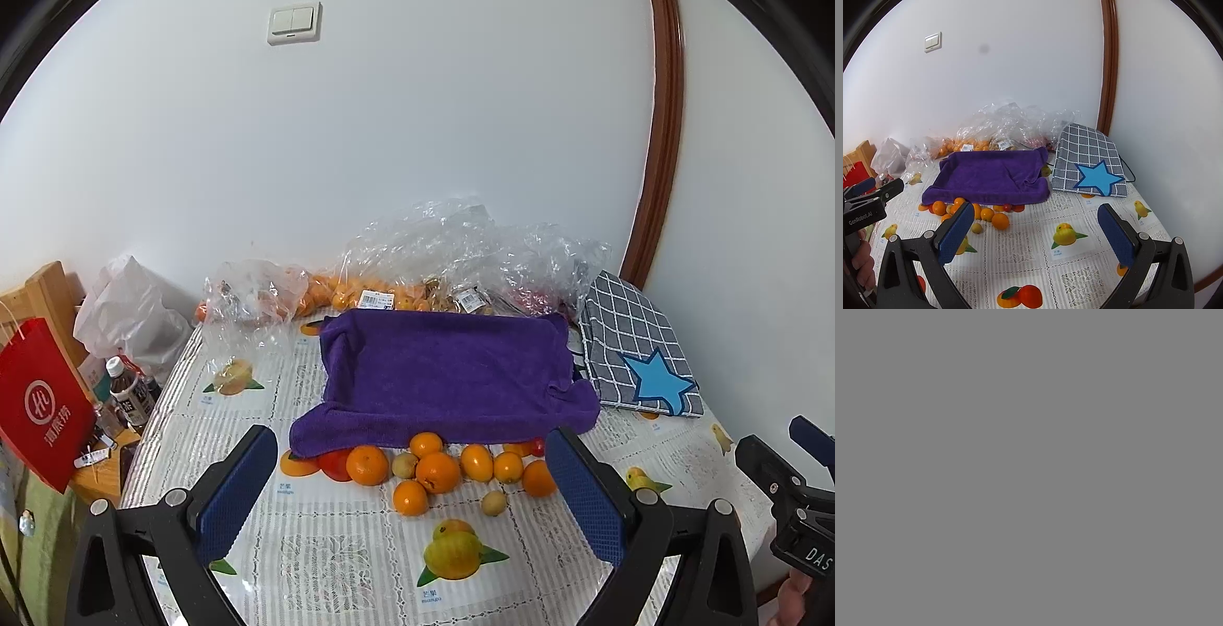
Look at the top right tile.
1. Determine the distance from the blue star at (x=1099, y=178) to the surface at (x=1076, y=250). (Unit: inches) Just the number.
9.3
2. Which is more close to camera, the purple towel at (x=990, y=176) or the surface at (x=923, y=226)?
surface at (x=923, y=226)
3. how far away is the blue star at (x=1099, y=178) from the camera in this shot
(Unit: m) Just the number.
0.418
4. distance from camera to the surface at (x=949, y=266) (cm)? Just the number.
20.7
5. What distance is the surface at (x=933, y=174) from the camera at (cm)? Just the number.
44.9
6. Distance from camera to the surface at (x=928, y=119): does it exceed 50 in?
no
